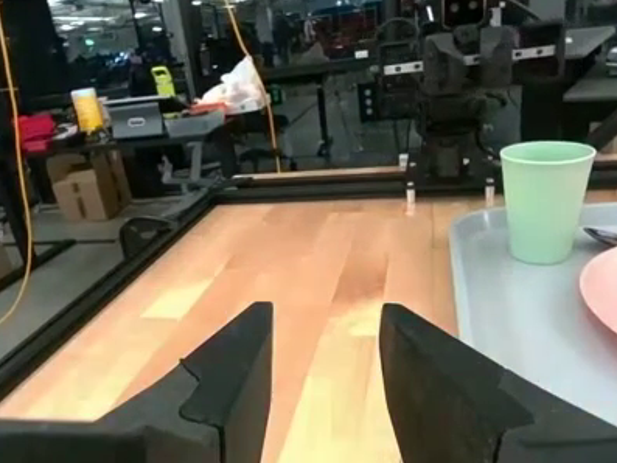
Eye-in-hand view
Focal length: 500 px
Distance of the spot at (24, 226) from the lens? Roughly 98.5 in.
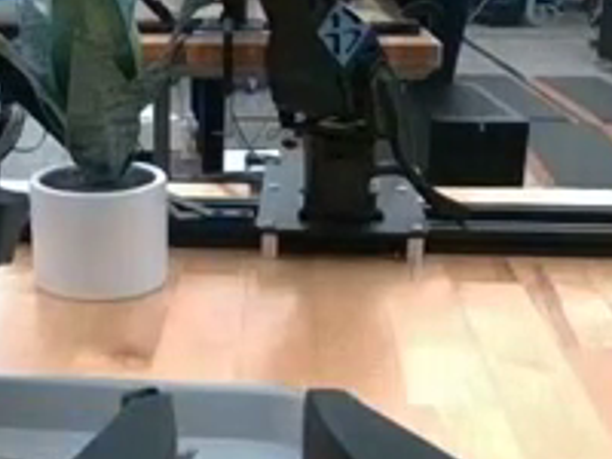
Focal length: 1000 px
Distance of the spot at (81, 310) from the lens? Roughly 25.0 in.
